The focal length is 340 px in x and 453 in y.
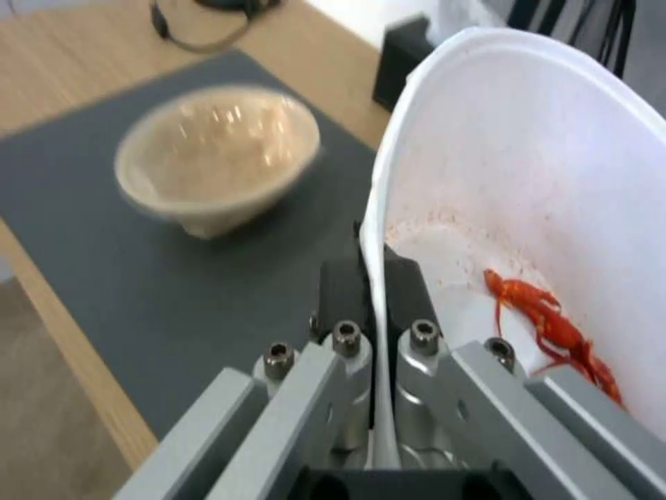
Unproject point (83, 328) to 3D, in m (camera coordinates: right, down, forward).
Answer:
(-0.227, 0.052, 0.301)

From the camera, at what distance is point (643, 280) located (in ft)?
0.608

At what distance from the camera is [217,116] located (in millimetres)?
404

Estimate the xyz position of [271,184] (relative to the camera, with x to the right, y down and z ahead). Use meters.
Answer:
(-0.064, -0.050, 0.337)

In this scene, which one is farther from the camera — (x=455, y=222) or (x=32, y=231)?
(x=32, y=231)

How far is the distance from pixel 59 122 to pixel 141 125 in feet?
0.563

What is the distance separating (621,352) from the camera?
0.634 feet

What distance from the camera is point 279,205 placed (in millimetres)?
422

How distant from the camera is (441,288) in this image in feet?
0.659

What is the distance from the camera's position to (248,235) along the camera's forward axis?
15.29 inches

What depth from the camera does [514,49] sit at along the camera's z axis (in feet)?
0.569

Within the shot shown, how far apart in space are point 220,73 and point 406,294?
548 millimetres

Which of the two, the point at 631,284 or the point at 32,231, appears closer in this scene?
the point at 631,284

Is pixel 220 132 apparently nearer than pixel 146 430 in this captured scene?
No

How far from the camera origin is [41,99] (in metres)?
0.449

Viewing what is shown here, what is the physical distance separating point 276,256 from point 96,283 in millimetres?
176

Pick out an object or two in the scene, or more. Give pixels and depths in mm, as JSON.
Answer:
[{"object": "white bowl", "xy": [528, 174], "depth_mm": 206}]

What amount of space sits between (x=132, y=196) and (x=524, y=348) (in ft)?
1.063
